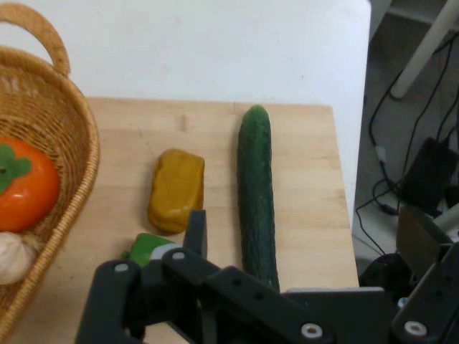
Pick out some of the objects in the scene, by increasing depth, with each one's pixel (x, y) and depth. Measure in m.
1. garlic bulb: [18, 252]; 0.384 m
2. green vegetable: [140, 251]; 0.387 m
3. orange persimmon: [29, 180]; 0.393 m
4. green cucumber: [255, 193]; 0.449 m
5. wooden cutting board: [314, 246]; 0.467 m
6. wicker basket: [40, 107]; 0.492 m
7. black power adapter: [426, 183]; 1.163 m

